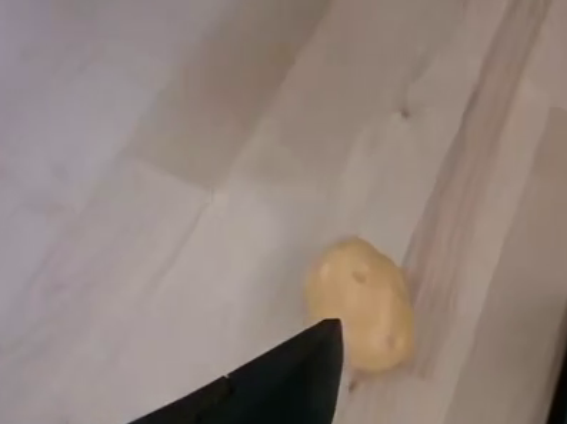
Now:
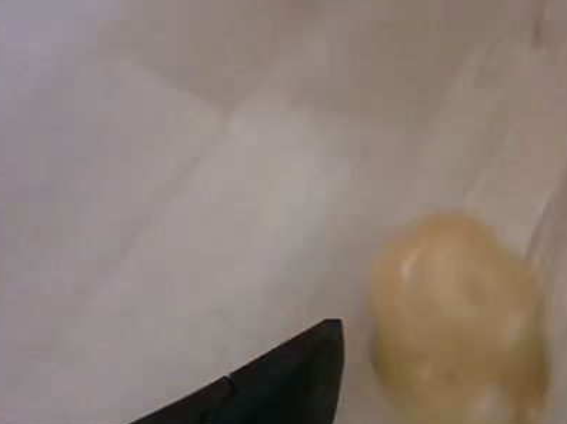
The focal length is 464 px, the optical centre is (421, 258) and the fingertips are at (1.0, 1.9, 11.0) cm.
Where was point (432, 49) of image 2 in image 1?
[335, 128]
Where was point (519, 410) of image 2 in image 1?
[391, 338]
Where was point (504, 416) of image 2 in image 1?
[385, 343]
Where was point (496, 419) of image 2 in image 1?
[379, 345]
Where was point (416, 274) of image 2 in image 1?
[327, 275]
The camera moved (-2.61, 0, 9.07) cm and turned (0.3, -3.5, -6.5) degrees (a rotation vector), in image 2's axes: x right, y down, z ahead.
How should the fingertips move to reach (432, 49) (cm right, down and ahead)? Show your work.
Match in image 1: (335, 128)
Lens distortion: small
Without the rotation = (335, 128) rotated by (-0.3, 3.5, 6.5) degrees = (379, 124)
Parallax in y = 124 - 49 = 75 px
Pixels from centre = 124 - 258 = -134 px
Depth = (focal length * move down - pixels from centre * move ahead) / parallax = (464 * 0 - (-134) * 9.07) / 75 = (0 - (-1215.38)) / 75 = 1215.38 / 75 = 16.2 cm
Right of the camera = (x - centre x) * depth / focal length = (432 - 421) * 16.2 / 464 = 0.4 cm
Down from the camera = (y - centre y) * depth / focal length = (49 - 258) * 16.2 / 464 = -7.3 cm
Offset = (right, down, depth) - fingertips = (0.4, -7.3, 16.2) - (1.0, 1.9, 11.0) = (-0.6, -9.2, 5.2) cm
Between the fingers? no
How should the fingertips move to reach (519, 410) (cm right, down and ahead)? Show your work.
Match in image 1: (391, 338)
Lens distortion: small
Without the rotation = (391, 338) rotated by (-0.3, 3.5, 6.5) degrees = (410, 338)
Parallax in x = 410 - 519 = -109 px
Pixels from centre = 410 - 421 = -11 px
Depth = (focal length * move right - pixels from centre * move ahead) / parallax = (464 * (-2.61) - (-11) * 9.07) / (-109) = (-1211.04 - (-99.77)) / (-109) = -1111.27 / (-109) = 10.2 cm
Right of the camera = (x - centre x) * depth / focal length = (519 - 421) * 10.2 / 464 = 2.2 cm
Down from the camera = (y - centre y) * depth / focal length = (410 - 258) * 10.2 / 464 = 3.3 cm
Offset = (right, down, depth) - fingertips = (2.2, 3.3, 10.2) - (1.0, 1.9, 11.0) = (1.2, 1.4, -0.8) cm
Between the fingers? maybe
